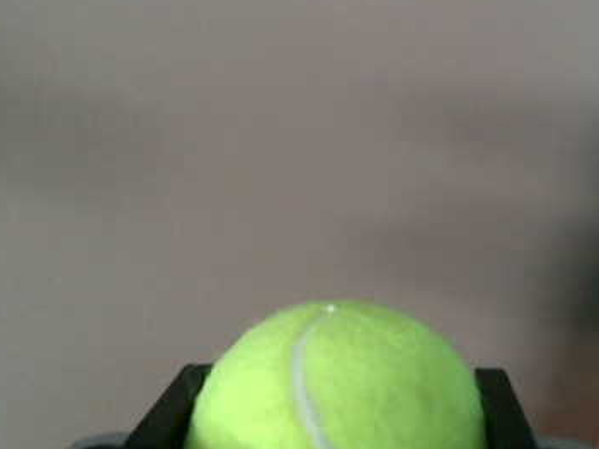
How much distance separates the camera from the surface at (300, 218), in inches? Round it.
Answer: approximately 16 in
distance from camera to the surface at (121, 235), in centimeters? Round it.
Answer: approximately 43 cm
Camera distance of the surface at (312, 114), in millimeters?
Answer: approximately 386 mm
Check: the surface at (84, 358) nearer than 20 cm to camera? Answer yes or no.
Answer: no
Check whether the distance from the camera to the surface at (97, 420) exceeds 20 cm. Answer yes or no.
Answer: yes
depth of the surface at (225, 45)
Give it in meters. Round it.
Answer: approximately 0.38 m
